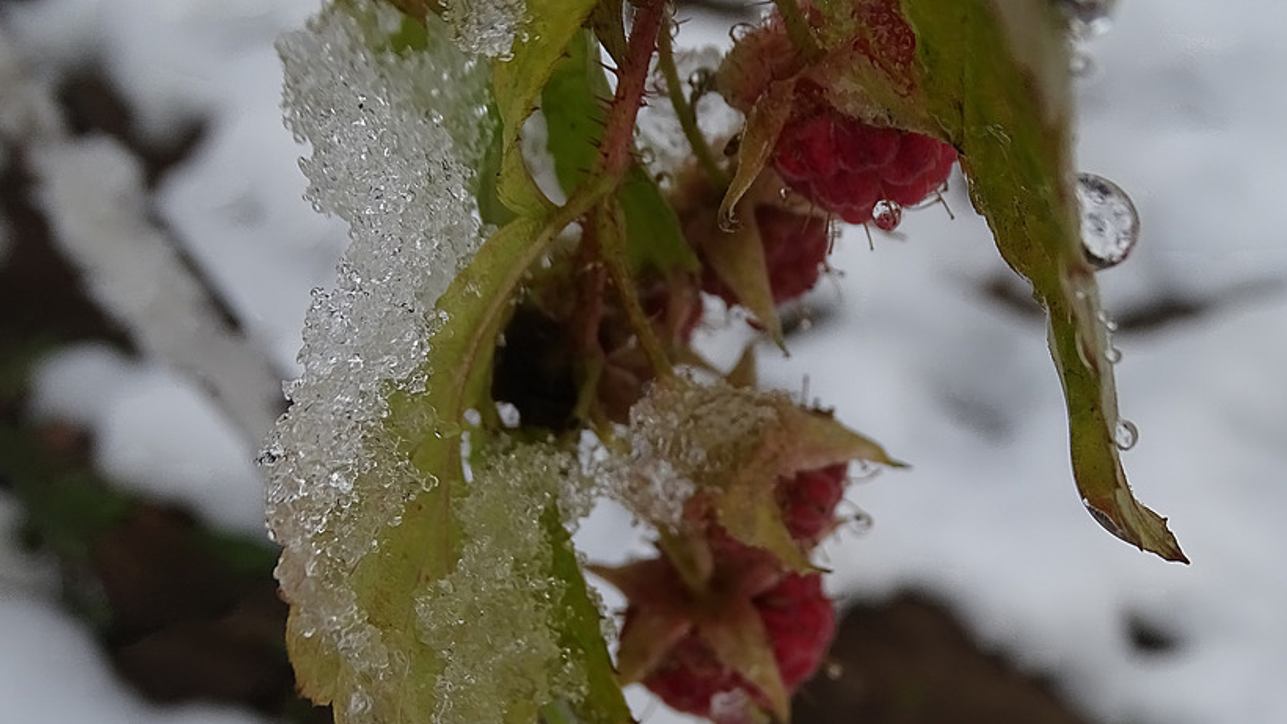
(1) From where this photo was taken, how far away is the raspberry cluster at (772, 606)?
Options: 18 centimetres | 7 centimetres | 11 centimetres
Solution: 11 centimetres
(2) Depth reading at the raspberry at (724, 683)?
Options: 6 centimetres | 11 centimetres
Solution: 11 centimetres
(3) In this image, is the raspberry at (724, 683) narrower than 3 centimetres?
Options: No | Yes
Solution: Yes
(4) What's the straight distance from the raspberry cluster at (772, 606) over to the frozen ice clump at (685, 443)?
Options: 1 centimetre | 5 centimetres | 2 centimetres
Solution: 2 centimetres
